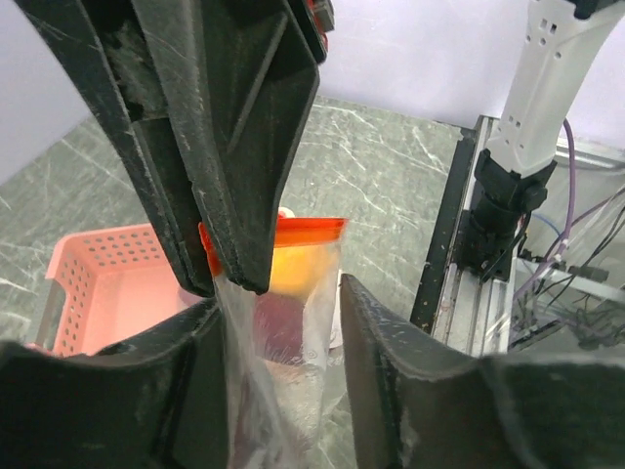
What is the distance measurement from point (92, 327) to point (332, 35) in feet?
2.197

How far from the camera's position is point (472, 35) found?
667 mm

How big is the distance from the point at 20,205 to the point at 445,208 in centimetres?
69.3

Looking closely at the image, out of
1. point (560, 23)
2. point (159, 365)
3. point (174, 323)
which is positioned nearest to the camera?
point (159, 365)

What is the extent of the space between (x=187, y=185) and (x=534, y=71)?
38.7 centimetres

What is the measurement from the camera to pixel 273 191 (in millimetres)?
111

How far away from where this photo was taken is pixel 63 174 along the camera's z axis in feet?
2.172

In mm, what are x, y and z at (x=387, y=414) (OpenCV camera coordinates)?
(14, 34, 72)

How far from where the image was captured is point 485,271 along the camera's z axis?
20.73 inches

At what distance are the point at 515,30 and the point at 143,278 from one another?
71.4cm

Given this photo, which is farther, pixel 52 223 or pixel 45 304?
pixel 52 223

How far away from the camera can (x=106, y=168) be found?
2.204 ft

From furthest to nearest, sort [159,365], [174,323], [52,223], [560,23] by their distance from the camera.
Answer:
[52,223] > [560,23] > [174,323] > [159,365]

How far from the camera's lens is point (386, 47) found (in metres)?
0.739

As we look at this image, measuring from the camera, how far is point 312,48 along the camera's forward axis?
12.6 cm

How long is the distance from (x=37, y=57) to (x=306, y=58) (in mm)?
737

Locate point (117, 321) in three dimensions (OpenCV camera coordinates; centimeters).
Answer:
(-24.9, 10.9, 48.7)

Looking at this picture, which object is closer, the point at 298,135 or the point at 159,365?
the point at 159,365

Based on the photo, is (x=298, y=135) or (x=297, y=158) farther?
(x=297, y=158)

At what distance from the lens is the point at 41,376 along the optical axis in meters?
0.037

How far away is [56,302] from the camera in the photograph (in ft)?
1.419

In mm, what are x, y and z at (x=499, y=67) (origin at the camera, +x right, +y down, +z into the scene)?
(343, -308, 691)

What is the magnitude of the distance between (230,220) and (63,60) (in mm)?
53
